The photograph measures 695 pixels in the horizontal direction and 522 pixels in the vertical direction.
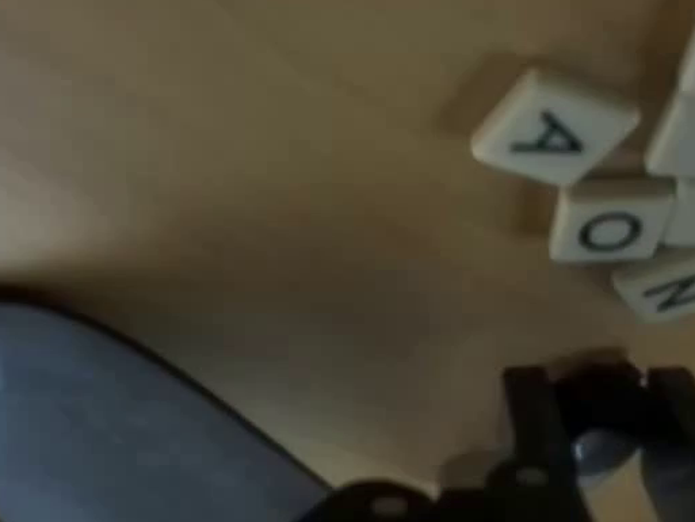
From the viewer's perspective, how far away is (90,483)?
204mm

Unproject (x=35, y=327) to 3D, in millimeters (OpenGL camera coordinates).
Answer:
(-56, -12, -185)

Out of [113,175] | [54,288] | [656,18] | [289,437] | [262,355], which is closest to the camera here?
[656,18]

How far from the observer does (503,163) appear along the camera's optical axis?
0.479 ft

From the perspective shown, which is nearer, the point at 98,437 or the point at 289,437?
the point at 98,437

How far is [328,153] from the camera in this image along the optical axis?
0.15m

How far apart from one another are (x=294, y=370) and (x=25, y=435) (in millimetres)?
55

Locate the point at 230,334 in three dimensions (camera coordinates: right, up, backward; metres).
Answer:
(-0.023, -0.015, -0.201)

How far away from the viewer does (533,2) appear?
12.5 cm

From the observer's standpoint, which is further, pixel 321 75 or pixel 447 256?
pixel 447 256

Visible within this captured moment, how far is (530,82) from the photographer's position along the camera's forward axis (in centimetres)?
13.5

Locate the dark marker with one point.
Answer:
(602, 403)

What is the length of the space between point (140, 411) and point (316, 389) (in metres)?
0.04

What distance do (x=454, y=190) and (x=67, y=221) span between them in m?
0.06

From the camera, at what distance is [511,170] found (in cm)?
14.7

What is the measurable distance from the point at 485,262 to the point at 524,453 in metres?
0.05

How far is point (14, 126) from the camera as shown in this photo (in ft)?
0.49

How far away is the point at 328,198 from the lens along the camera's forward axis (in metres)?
0.16
